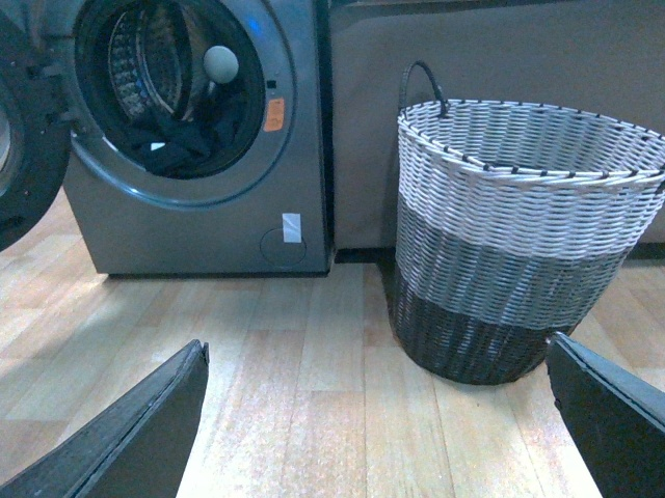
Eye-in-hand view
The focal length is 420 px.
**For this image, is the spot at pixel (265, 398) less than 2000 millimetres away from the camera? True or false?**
True.

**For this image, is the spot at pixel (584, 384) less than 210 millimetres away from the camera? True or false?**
True.

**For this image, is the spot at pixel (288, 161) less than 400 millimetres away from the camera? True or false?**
False.

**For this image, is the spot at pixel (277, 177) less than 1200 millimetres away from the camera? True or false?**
True.

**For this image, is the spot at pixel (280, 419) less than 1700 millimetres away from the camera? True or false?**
True.

